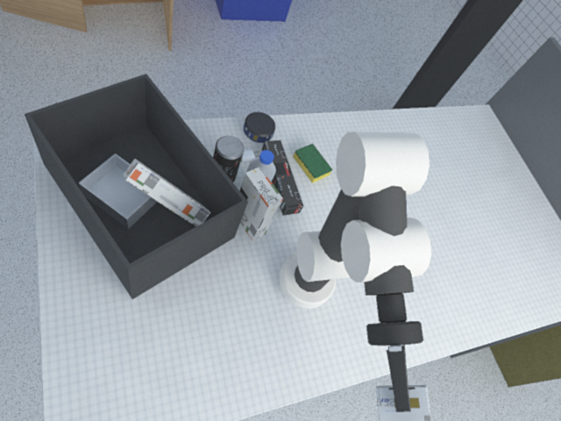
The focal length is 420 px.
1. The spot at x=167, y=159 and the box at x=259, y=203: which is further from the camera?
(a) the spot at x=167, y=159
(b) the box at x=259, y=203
a
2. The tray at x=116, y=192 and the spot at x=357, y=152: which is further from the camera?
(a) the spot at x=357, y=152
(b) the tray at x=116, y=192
b
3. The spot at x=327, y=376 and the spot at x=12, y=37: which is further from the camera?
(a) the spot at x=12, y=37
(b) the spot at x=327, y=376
a
